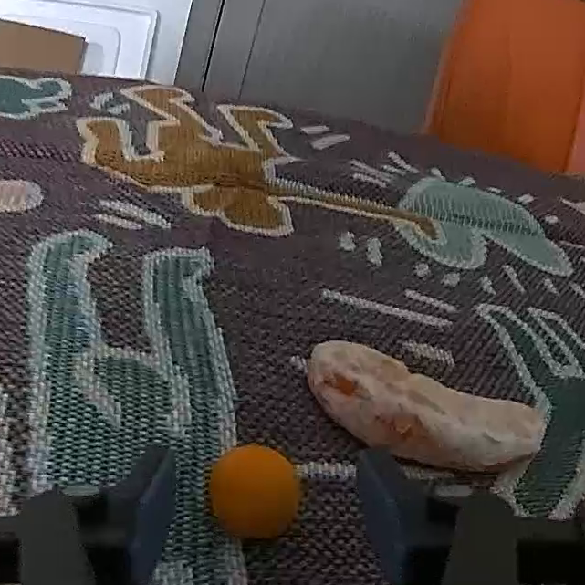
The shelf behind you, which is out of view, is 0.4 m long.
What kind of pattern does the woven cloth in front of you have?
It has green and brown figure-like shapes outlined in a pale colour, with short pale dashes scattered around them.
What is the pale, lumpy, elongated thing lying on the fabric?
It looks like a peeled segment of citrus fruit, such as pomelo.
Width of the small round orange fruit at pixel x=254, y=492 please.
Approx. 24 millimeters.
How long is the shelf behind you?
The shelf behind me is 0.4 m long.
Need to know the nearer one: the small round orange fruit at pixel x=254, y=492 or the peeled pomelo segment at pixel x=421, y=408.
The small round orange fruit.
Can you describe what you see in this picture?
I see a small orange ball-like object between my gripper's dark fingers and a pale, elongated piece that looks like peeled fruit, both on a dark woven cloth with green and brown designs, with a grey surface and something bright orange behind.
